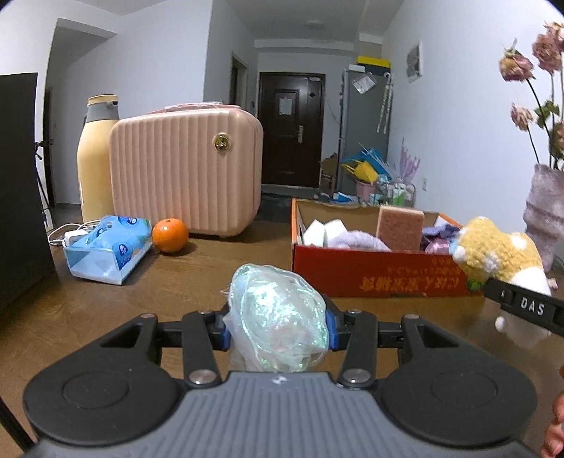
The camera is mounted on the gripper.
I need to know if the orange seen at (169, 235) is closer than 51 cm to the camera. Yes.
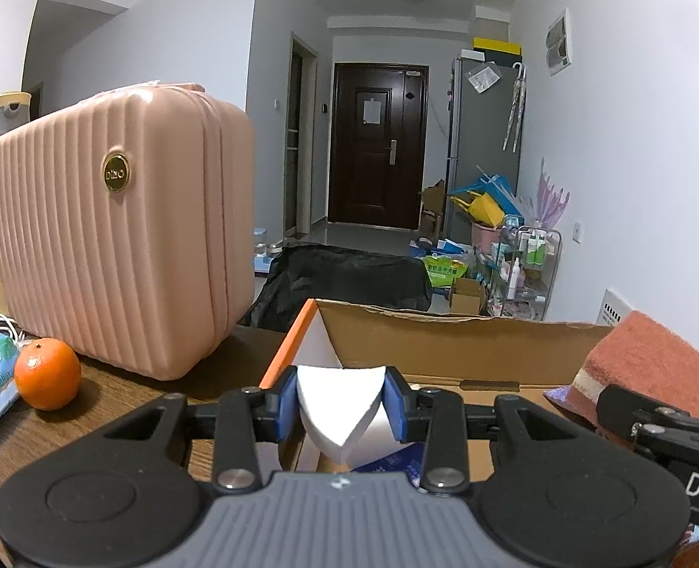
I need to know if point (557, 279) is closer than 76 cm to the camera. No.
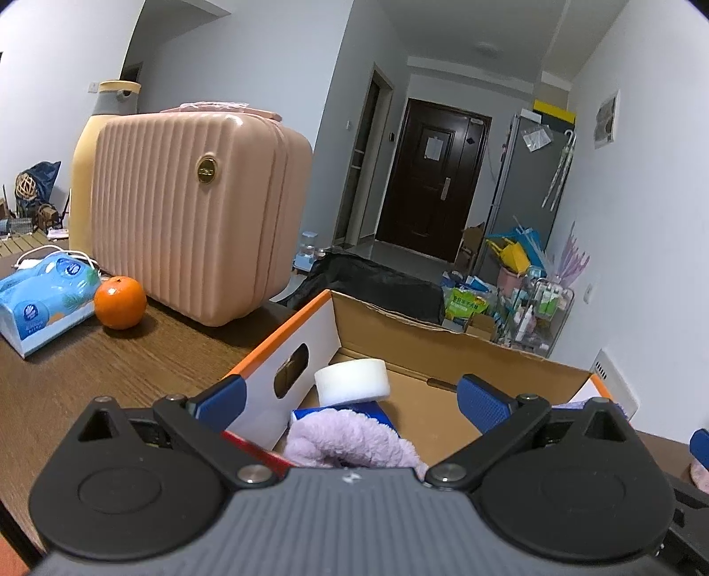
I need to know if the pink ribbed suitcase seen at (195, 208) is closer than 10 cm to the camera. No.
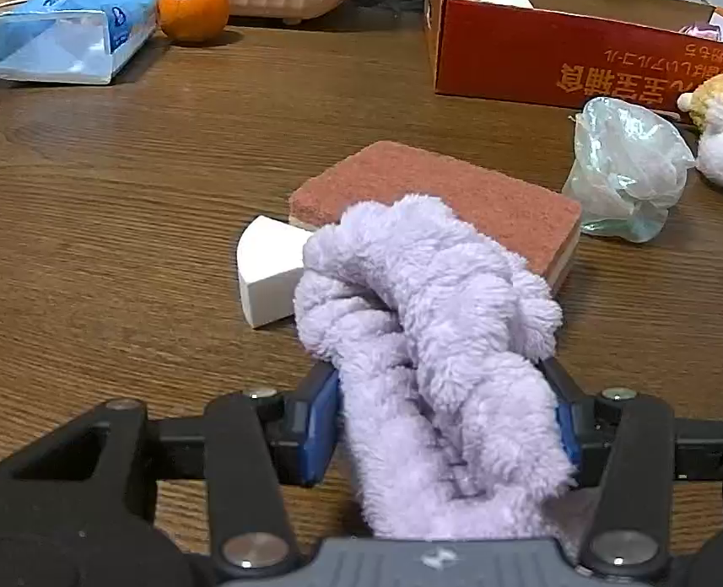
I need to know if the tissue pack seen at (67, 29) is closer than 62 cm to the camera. Yes.
